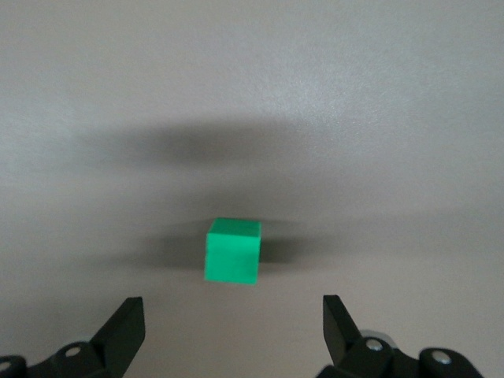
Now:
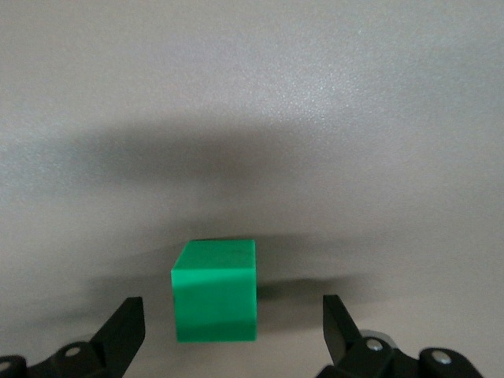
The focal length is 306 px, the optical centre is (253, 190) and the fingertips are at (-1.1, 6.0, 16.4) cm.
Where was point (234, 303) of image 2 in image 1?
[244, 258]
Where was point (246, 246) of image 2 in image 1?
[254, 224]
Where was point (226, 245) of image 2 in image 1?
[241, 220]
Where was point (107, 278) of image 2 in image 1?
[157, 237]
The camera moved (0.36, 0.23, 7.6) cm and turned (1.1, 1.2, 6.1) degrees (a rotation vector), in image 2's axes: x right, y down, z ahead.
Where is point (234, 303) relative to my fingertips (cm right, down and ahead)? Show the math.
In image 1: (244, 258)
Lens distortion: small
Without the rotation = (244, 258) rotated by (-1.1, -1.2, -6.1) degrees = (245, 265)
Shift in y = 265 - 303 = -38 px
Pixels from centre = 265 - 190 = 75 px
Depth = (focal length · move down - pixels from centre · move ahead) / shift = (306 · 0.23 - 75 · 7.6) / (-38) = (70.38 - 570) / (-38) = -499.62 / (-38) = 13.1 cm
Right of the camera = (x - centre x) · depth / focal length = (234 - 253) · 13.1 / 306 = -0.8 cm
Down from the camera = (y - centre y) · depth / focal length = (303 - 190) · 13.1 / 306 = 4.8 cm
Offset = (right, down, depth) - fingertips = (-0.8, 4.8, 13.1) - (-1.1, 6.0, 16.4) = (0.3, -1.2, -3.3) cm
Between the fingers? maybe
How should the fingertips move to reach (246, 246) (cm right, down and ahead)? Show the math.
In image 1: (254, 224)
Lens distortion: small
Without the rotation = (254, 224) rotated by (-1.1, -1.2, -6.1) degrees = (252, 230)
Shift in y = 230 - 246 = -16 px
Pixels from centre = 230 - 190 = 40 px
Depth = (focal length · move down - pixels from centre · move ahead) / shift = (306 · 0.23 - 40 · 7.6) / (-16) = (70.38 - 304) / (-16) = -233.62 / (-16) = 14.6 cm
Right of the camera = (x - centre x) · depth / focal length = (246 - 253) · 14.6 / 306 = -0.3 cm
Down from the camera = (y - centre y) · depth / focal length = (246 - 190) · 14.6 / 306 = 2.7 cm
Offset = (right, down, depth) - fingertips = (-0.3, 2.7, 14.6) - (-1.1, 6.0, 16.4) = (0.8, -3.3, -1.8) cm
Between the fingers? no
